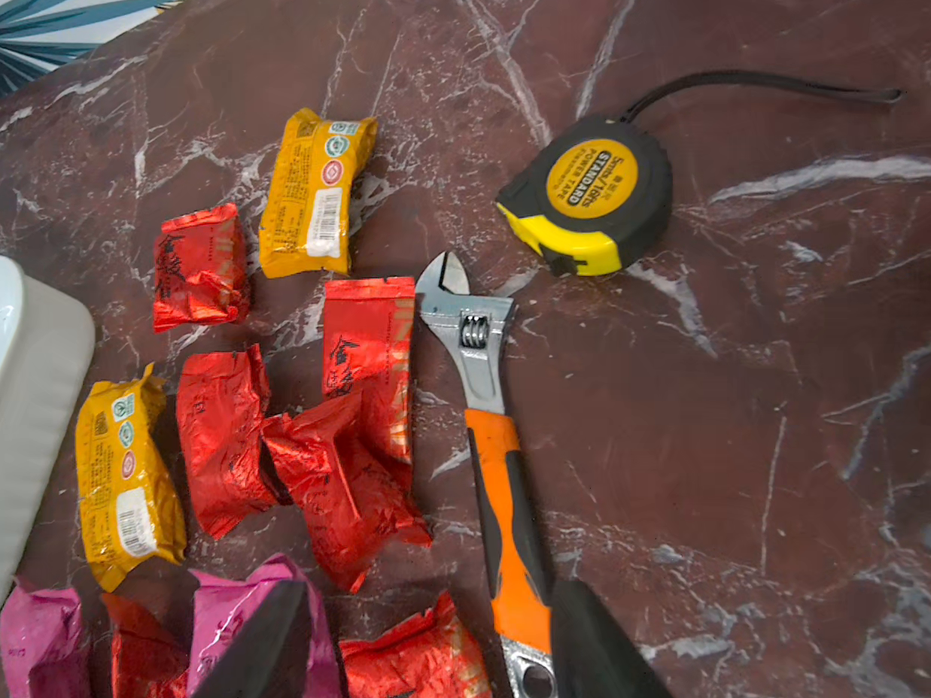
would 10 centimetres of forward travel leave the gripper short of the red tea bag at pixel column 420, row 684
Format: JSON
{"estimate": false}
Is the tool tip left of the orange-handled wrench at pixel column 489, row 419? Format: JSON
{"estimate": true}
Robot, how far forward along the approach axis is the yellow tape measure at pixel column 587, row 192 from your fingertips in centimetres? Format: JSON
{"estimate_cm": 17.6}
